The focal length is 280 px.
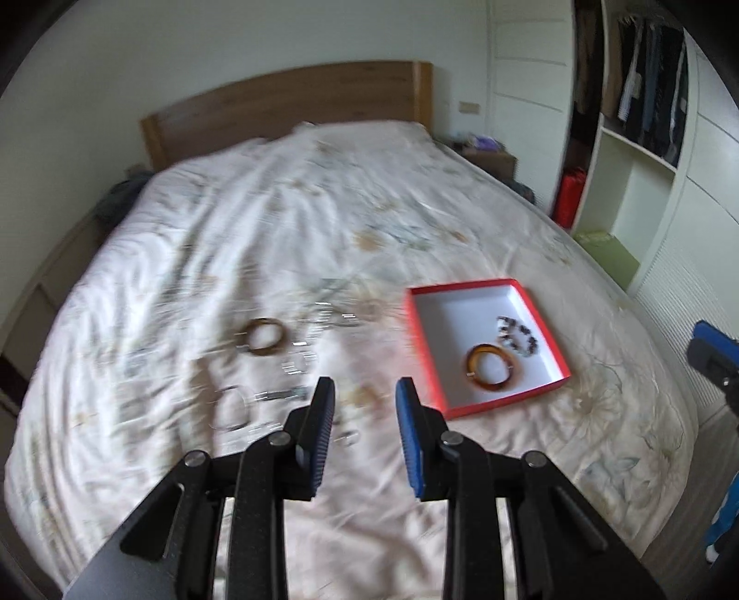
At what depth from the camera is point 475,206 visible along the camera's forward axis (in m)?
0.721

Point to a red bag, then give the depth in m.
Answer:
(571, 196), 1.244 m

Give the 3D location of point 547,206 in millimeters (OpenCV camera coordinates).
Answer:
(1101, -638, 1383)

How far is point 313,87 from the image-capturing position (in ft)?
4.167

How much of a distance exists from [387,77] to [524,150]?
977mm

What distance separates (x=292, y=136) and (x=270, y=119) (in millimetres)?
379

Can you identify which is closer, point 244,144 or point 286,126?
point 244,144

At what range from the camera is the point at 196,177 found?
108.3 centimetres

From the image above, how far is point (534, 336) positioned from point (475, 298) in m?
0.123

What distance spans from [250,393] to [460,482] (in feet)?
1.229

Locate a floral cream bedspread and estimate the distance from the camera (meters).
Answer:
(324,220), 0.682 meters

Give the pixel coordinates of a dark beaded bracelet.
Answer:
(517,336)

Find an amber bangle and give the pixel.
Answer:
[493,367]

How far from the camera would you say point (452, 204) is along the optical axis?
728 millimetres

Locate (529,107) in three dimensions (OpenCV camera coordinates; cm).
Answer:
(100.4, -125.3, 118.8)

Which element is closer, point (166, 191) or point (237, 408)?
point (237, 408)

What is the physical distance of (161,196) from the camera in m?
1.020

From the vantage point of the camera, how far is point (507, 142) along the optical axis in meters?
1.537

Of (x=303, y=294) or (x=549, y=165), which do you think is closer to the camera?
(x=303, y=294)

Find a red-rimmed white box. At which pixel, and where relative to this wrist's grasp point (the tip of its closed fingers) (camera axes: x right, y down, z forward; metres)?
[530,305], offset (0.274, -0.045, 0.285)

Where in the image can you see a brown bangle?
(265, 336)

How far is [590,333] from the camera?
1.263ft

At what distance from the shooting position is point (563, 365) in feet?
1.111
